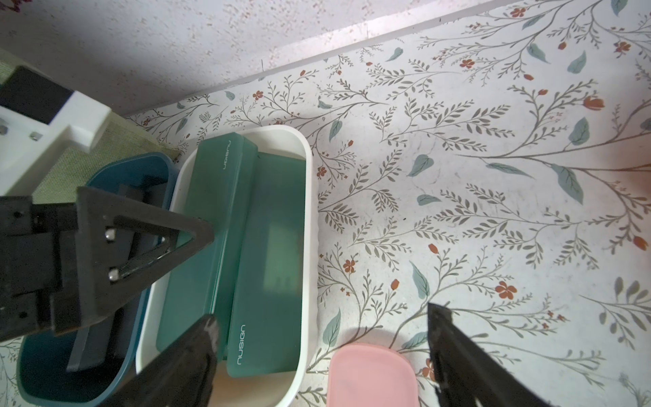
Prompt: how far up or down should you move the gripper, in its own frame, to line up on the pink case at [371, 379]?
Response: down 13.1 cm

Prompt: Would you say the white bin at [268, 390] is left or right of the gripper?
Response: left

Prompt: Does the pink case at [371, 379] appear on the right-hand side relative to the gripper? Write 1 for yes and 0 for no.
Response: 1

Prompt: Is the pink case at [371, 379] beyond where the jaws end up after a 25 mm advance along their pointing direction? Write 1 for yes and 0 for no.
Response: 1

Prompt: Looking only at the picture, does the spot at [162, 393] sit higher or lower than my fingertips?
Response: lower

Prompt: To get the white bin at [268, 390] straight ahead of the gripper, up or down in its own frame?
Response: down

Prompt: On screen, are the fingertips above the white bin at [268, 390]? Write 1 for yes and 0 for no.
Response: 1

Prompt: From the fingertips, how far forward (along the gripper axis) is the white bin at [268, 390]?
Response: 4.0 cm

